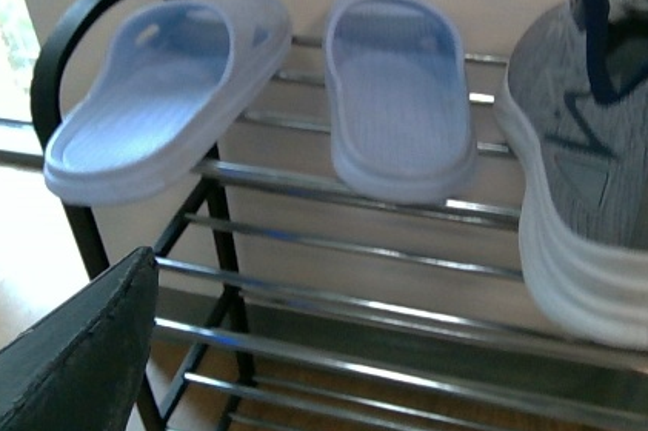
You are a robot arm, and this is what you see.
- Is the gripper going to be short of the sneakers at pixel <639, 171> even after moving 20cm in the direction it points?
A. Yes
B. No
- B
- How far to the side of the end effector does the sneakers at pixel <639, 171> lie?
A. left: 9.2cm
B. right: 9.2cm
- B
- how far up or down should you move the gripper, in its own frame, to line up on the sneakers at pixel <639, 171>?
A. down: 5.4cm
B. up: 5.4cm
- A
